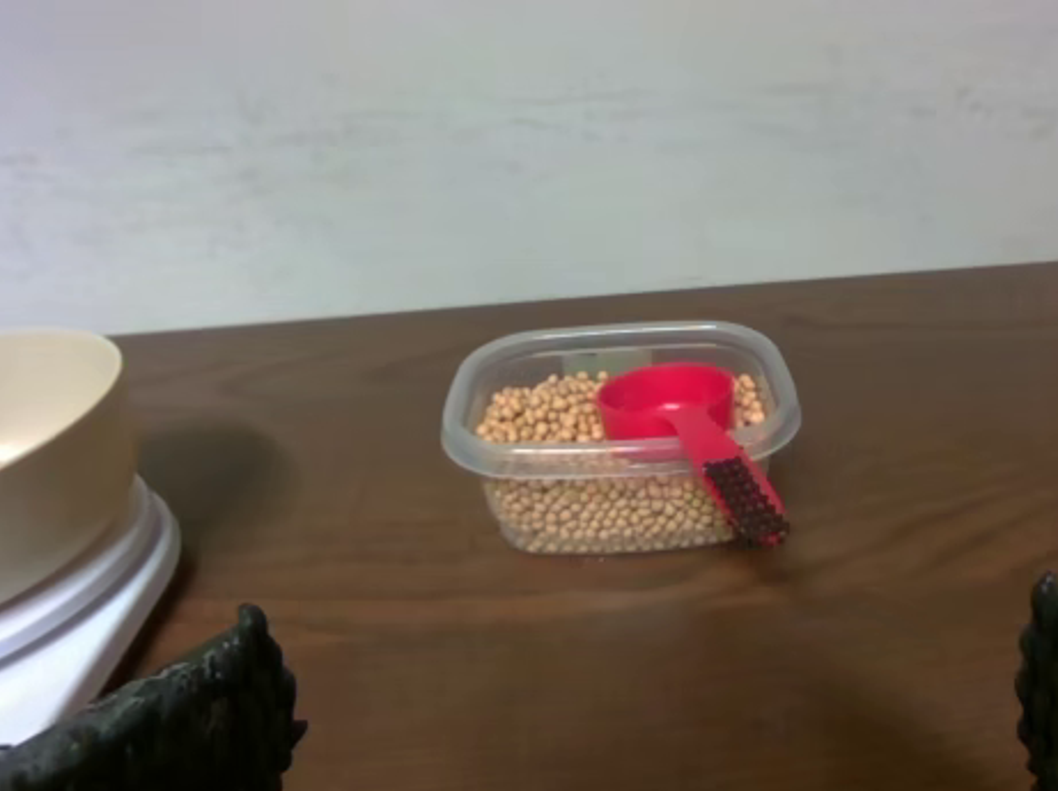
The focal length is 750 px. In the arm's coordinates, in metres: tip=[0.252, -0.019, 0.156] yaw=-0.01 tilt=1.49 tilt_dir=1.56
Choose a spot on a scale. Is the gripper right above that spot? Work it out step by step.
Scale: pixel (47, 617)
Going straight down, the gripper lands: below the picture
Gap right in the picture ≈ -0.238 m
Gap up in the picture ≈ 0.146 m
Picture right, in the arm's axes = (cos(yaw), sin(yaw)) = (cos(-0.01), sin(-0.01)) = (1.000, -0.010)
Picture up, in the arm's axes = (-sin(yaw), cos(yaw)) = (0.010, 1.000)
Move = gap right × picture right + gap up × picture up = -0.238 × (1.000, -0.010) + 0.146 × (0.010, 1.000) = (-0.237, 0.148) m
New position = tip + move = (0.252, -0.019) + (-0.237, 0.148) = (0.015, 0.129) m
Distance to move = √((-0.237)² + 0.148²) = 0.279 m
Lined up (within 0.02 m)? 0.279 ≥ 0.02, so no
